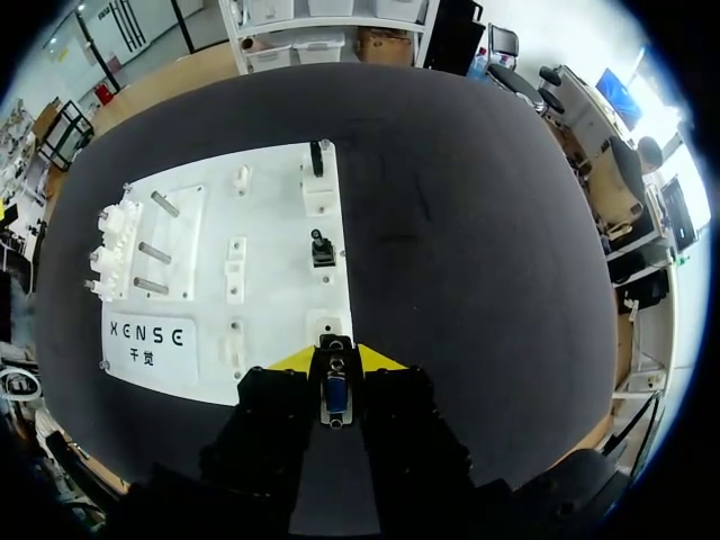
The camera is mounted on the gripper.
what depth is the spot at pixel (434, 177) at
1) 23.4 centimetres
2) 33.1 centimetres
Answer:
1
Could you work out the distance between the spot at pixel (339, 407) and the spot at pixel (242, 226)?
1) 17.5 centimetres
2) 8.6 centimetres
3) 72.2 centimetres
4) 35.6 centimetres
Answer:
1
Estimate how far the spot at pixel (434, 177) lies from the spot at pixel (458, 411) in the physical scene.
1) 41.8 centimetres
2) 73.8 centimetres
3) 23.7 centimetres
4) 13.5 centimetres
Answer:
3
Quick sanity check: the spot at pixel (462, 332) more than 8 centimetres out from the camera?
1) No
2) Yes
Answer:
2
How far off is the spot at pixel (460, 401) from whoever took this picture?
1) 31.4 centimetres
2) 17.1 centimetres
3) 9.3 centimetres
4) 5.1 centimetres
Answer:
2
What distance separates the spot at pixel (339, 407) from the camera?
1) 5.9 centimetres
2) 8.6 centimetres
Answer:
2
Tell me the distance from the viewpoint to the spot at pixel (366, 261).
1) 52.4 centimetres
2) 20.5 centimetres
3) 32.7 centimetres
4) 12.8 centimetres
Answer:
2
